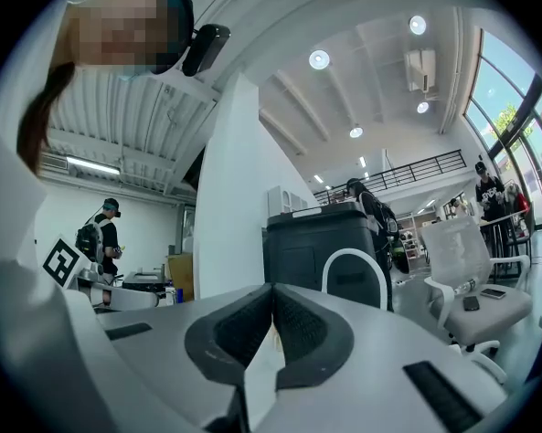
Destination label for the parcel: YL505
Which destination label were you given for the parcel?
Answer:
The parcel's destination label is YL505.
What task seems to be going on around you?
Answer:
Unclear; people are standing around a workspace
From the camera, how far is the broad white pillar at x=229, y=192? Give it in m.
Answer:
Its depth is about 0.60 m.
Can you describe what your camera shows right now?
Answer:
I see a wide fisheye view of a bright, white, high-ceilinged workspace with several people, a large dark container, an office chair and my gripper's dark jaws in front.
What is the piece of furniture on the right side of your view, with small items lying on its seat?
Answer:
A light grey office chair
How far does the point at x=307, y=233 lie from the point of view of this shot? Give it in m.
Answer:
0.63 m or so.
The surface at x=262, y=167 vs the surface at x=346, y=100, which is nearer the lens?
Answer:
Looks like the surface at x=262, y=167.
